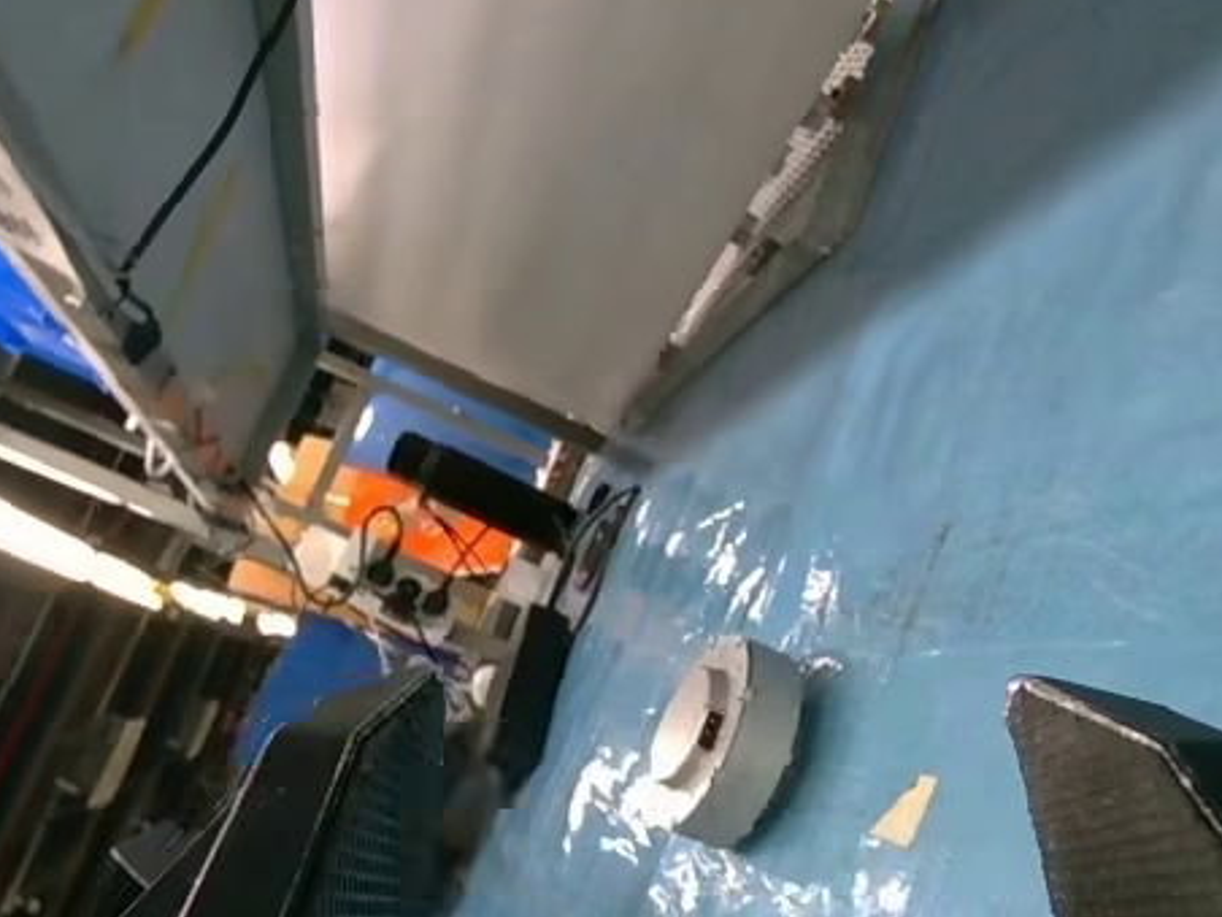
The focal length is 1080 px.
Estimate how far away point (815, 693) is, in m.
0.439
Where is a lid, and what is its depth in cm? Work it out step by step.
Location: (731, 734)
Opposite edges: (690, 838), (761, 645)
Span in the image = √((761 − 690)² + (838 − 645)²) = 206 px
Physical span ≈ 8.2 cm
Depth = focal length × physical span ÷ span in the image = 1080 × 8.2 ÷ 206 = 43.0 cm
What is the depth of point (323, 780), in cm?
7.7
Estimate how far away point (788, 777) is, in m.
0.429
